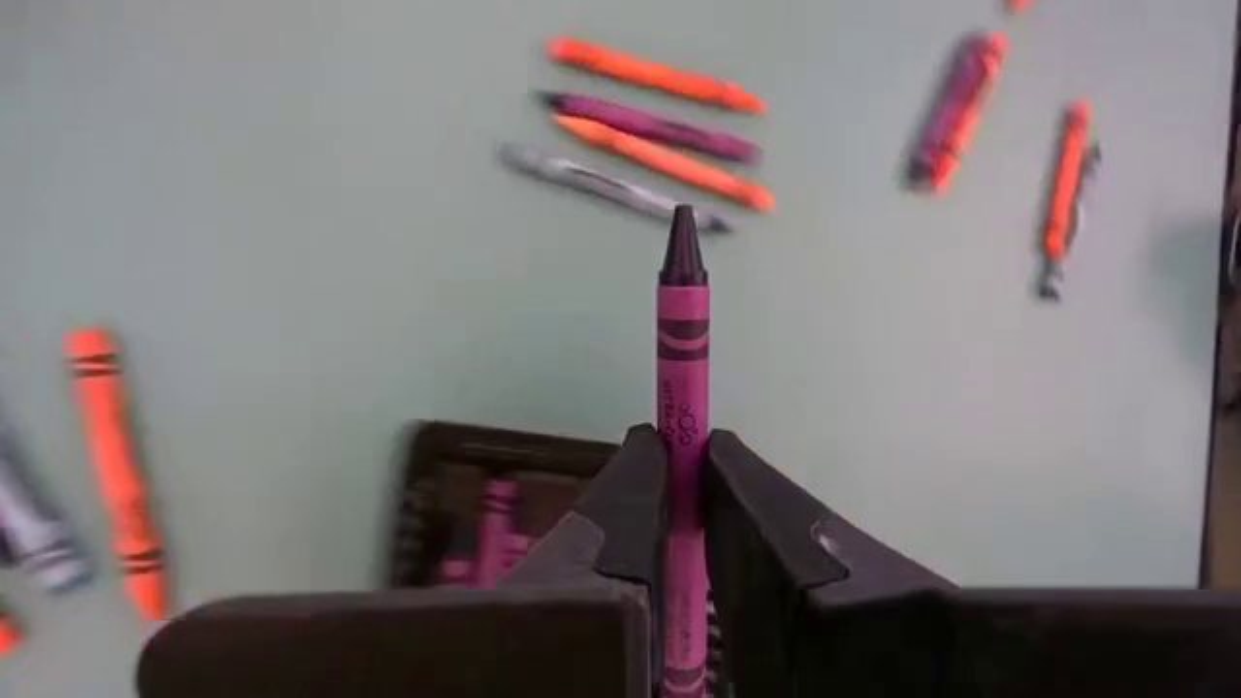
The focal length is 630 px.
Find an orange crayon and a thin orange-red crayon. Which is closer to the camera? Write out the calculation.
Orange crayon: pixel (679, 165), depth ≈ 26.5 cm
Thin orange-red crayon: pixel (88, 342), depth ≈ 19.6 cm
Comparison: 19.6 < 26.5
Answer: thin orange-red crayon
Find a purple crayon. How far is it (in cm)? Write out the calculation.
Position in the image: (613, 115)
Edges: (539, 96), (758, 155)
Apparent span = sqrt((758 - 539)^2 + (155 - 96)^2) = 227 px
Physical span ≈ 9.9 cm
Distance from the camera = focal length * physical span / apparent span = 630 * 9.9 / 227 = 27.5 cm
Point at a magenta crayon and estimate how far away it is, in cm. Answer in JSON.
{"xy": [683, 346], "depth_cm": 10.3}
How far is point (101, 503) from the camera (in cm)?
19.6
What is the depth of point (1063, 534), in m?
0.340
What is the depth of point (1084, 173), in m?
0.358
